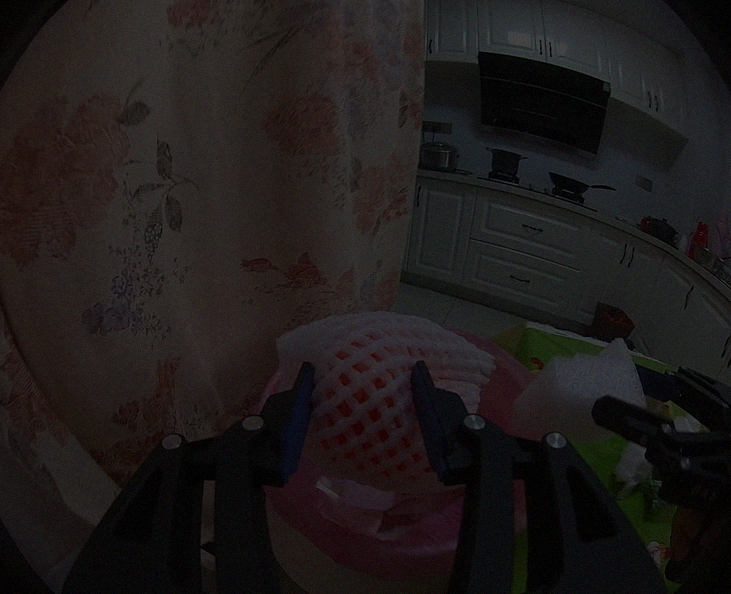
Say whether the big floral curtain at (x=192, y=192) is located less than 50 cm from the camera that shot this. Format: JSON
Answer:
{"answer": true}
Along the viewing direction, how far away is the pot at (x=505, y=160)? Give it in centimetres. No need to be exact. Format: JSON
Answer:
{"answer_cm": 147}
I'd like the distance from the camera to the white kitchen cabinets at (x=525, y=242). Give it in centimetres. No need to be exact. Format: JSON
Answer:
{"answer_cm": 143}
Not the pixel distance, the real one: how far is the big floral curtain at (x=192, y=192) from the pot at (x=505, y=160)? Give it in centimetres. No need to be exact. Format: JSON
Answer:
{"answer_cm": 184}
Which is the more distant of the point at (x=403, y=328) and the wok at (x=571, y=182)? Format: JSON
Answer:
{"answer": "wok at (x=571, y=182)"}
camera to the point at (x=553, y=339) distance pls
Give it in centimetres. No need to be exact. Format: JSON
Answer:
{"answer_cm": 41}
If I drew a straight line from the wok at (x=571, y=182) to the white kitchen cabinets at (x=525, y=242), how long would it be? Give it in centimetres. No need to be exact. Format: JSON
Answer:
{"answer_cm": 55}
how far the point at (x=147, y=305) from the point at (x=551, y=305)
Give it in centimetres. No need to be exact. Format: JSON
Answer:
{"answer_cm": 187}
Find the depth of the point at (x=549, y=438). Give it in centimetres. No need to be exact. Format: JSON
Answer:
{"answer_cm": 6}
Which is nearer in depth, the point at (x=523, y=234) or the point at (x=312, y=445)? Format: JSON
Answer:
{"answer": "point at (x=312, y=445)"}
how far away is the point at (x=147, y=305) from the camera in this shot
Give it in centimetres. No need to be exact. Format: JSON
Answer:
{"answer_cm": 15}
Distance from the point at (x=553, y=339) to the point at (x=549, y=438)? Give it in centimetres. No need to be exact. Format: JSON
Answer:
{"answer_cm": 44}
